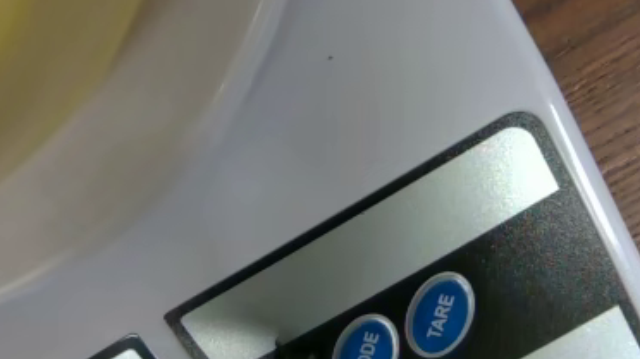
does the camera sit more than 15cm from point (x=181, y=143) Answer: No.
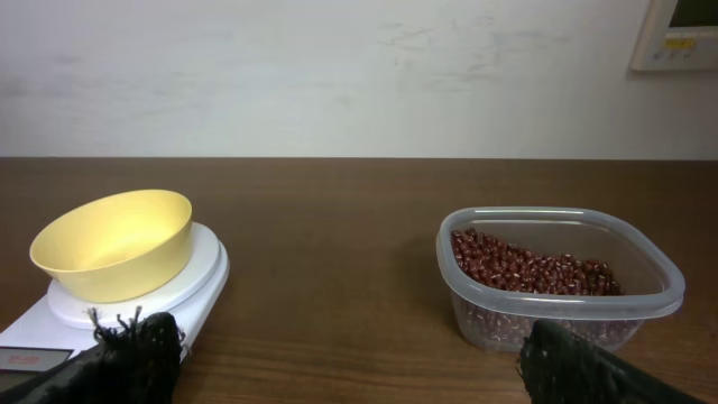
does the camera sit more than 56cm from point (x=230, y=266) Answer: No.
